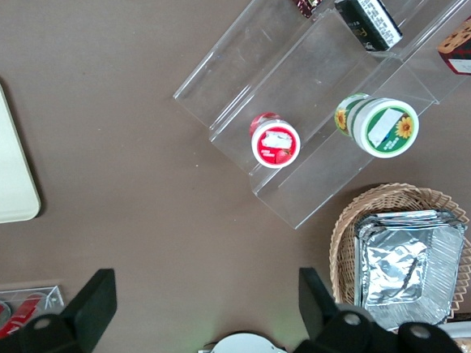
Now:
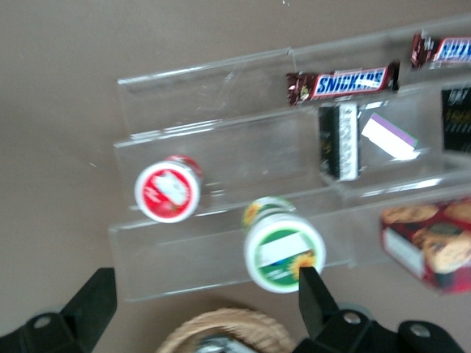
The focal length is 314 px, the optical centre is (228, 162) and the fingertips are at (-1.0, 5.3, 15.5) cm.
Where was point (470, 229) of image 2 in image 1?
out of view
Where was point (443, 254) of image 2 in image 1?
out of view
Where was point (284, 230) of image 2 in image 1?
[377, 114]
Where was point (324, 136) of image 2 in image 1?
[355, 24]
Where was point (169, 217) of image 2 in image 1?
[288, 160]
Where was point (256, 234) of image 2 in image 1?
[360, 129]
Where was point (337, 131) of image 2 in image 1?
[364, 14]
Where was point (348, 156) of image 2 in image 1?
[385, 25]
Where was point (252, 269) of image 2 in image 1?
[372, 152]
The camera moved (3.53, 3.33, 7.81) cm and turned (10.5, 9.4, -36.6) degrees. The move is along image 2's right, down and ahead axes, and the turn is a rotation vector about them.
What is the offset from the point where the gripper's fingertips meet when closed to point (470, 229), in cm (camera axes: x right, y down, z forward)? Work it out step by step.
In image 1: out of view, so can't triangulate
Depth ≈ 23.8 cm
Right of the camera ≈ 18.6 cm
Down from the camera ≈ 5.1 cm
Offset = (right, down, depth) − fingertips = (18.6, 5.1, 23.8) − (-1.0, 5.3, 15.5) = (19.6, -0.2, 8.3) cm
Between the fingers? no
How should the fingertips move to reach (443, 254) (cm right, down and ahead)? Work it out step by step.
In image 1: out of view, so can't triangulate
Depth ≈ 22.3 cm
Right of the camera ≈ 15.5 cm
Down from the camera ≈ 6.6 cm
Offset = (right, down, depth) − fingertips = (15.5, 6.6, 22.3) − (-1.0, 5.3, 15.5) = (16.5, 1.3, 6.8) cm
Between the fingers? no
